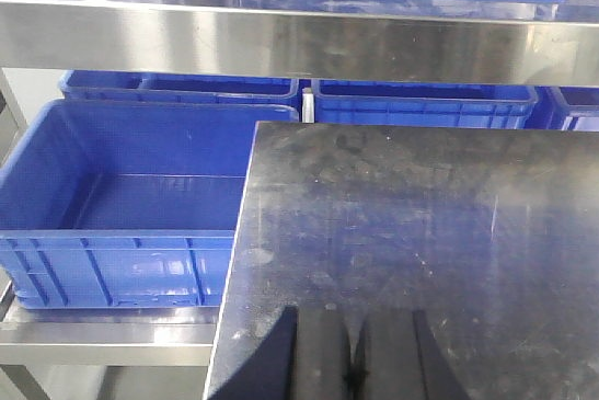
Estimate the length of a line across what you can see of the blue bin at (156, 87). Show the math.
Real size ≈ 47.6 cm
Edge pixels: (59, 83), (300, 94)
Size in pixels = √((300 - 59)² + (94 - 83)²) = 241 px
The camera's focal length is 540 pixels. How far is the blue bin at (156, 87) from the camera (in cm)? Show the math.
Distance from the camera = focal length × real size / size in pixels = 540 × 47.6 / 241 = 106.7 cm
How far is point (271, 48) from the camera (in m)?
0.427
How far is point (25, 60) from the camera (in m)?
0.429
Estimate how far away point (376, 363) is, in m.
0.097
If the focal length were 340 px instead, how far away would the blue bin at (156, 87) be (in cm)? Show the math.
Distance from the camera = focal length × real size / size in pixels = 340 × 47.6 / 241 = 67.2 cm
